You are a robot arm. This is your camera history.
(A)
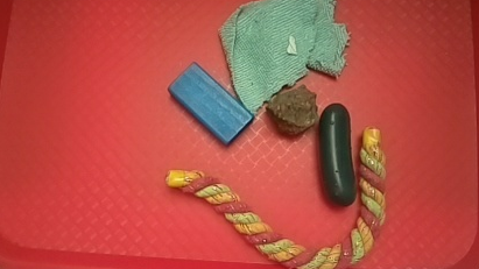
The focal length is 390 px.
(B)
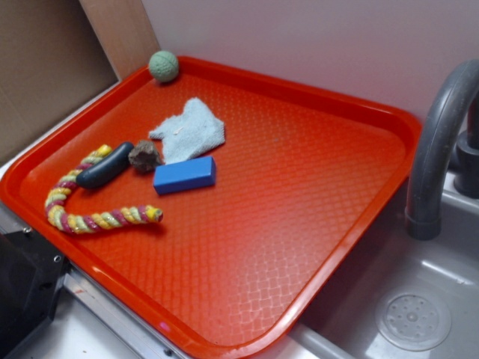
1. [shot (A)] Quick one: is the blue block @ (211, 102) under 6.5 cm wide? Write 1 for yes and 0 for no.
1
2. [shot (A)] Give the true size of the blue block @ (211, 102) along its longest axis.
6.3 cm.
